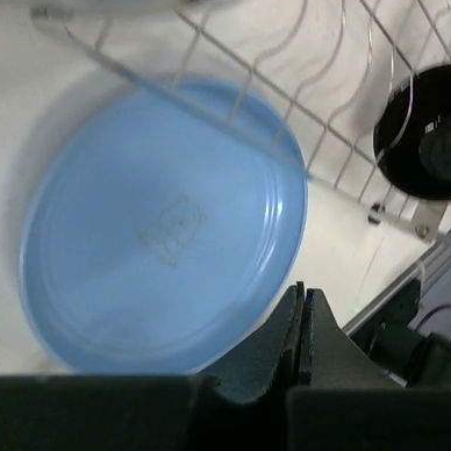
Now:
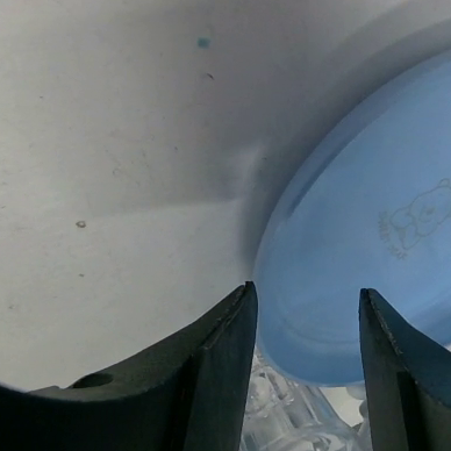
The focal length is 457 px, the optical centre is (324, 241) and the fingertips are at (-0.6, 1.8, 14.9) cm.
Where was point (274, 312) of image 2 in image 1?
[65, 326]
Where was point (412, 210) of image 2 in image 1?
[163, 224]
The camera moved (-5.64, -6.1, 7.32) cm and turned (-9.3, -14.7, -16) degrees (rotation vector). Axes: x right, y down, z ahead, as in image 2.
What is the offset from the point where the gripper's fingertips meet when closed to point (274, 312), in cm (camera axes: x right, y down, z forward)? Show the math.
Same point in image 1: (65, 326)
Lens distortion: small
Without the rotation = (65, 326) rotated by (9.3, 14.7, 16) degrees = (201, 195)
Disparity in y = 195 - 312 = -117 px
Pixels from centre = 195 - 241 = -46 px
Depth = (focal length × move down - pixels from centre × move ahead) / disparity = (457 × (-6.1) - (-46) × 7.32) / (-117) = (-2787.7 - (-336.72)) / (-117) = -2450.98 / (-117) = 20.9 cm
Right of the camera = (x - centre x) × depth / focal length = (274 - 324) × 20.9 / 457 = -2.3 cm
Down from the camera = (y - centre y) × depth / focal length = (312 - 241) × 20.9 / 457 = 3.2 cm
Offset = (right, down, depth) - fingertips = (-2.3, 3.2, 20.9) - (-0.6, 1.8, 14.9) = (-1.7, 1.4, 6.0) cm
Is that point where the fingertips would close? no
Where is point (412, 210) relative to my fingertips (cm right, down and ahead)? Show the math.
Same point in image 1: (163, 224)
Lens distortion: small
Without the rotation = (163, 224) rotated by (9.3, 14.7, 16) degrees = (303, 125)
Disparity in x = 303 - 412 = -109 px
Pixels from centre = 303 - 324 = -21 px
Depth = (focal length × move right - pixels from centre × move ahead) / disparity = (457 × (-5.64) - (-21) × 7.32) / (-109) = (-2577.48 - (-153.72)) / (-109) = -2423.76 / (-109) = 22.2 cm
Right of the camera = (x - centre x) × depth / focal length = (412 - 324) × 22.2 / 457 = 4.3 cm
Down from the camera = (y - centre y) × depth / focal length = (210 - 241) × 22.2 / 457 = -1.5 cm
Offset = (right, down, depth) - fingertips = (4.3, -1.5, 22.2) - (-0.6, 1.8, 14.9) = (4.9, -3.3, 7.3) cm
Is that point where the fingertips would close? no
